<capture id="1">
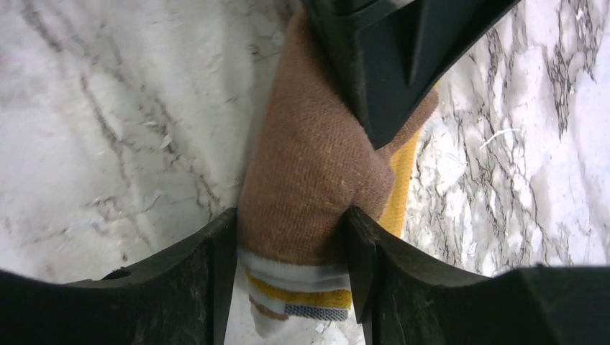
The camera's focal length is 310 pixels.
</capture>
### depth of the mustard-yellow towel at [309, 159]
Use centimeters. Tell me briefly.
I'd estimate 12.2 centimeters.

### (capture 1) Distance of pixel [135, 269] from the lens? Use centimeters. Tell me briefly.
Roughly 7.8 centimeters from the viewpoint.

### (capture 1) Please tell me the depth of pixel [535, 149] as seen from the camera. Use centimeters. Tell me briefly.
It's 23.3 centimeters away.

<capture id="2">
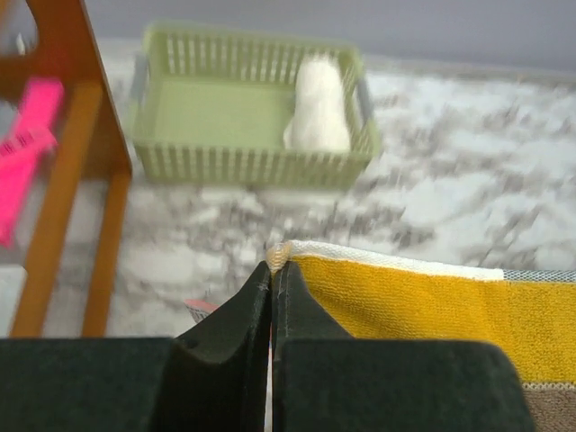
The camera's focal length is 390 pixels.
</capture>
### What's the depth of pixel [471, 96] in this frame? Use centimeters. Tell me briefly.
About 68.2 centimeters from the camera.

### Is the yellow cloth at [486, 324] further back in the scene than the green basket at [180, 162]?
No

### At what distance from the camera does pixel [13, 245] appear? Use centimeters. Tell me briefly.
That's 26.9 centimeters.

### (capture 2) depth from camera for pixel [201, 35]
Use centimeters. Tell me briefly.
Roughly 53.8 centimeters.

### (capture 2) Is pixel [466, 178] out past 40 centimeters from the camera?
Yes

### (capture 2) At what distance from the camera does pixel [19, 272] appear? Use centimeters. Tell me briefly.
Somewhere near 25.8 centimeters.

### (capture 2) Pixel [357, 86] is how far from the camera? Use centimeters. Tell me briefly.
Somewhere near 53.4 centimeters.

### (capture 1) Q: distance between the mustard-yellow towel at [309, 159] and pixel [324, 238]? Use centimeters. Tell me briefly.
Approximately 3.5 centimeters.

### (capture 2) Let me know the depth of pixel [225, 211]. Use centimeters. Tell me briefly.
It's about 48.8 centimeters away.

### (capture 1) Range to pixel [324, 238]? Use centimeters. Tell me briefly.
Looks like 13.2 centimeters.

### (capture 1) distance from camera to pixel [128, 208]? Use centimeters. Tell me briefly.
Pixel [128, 208] sits about 13.6 centimeters away.

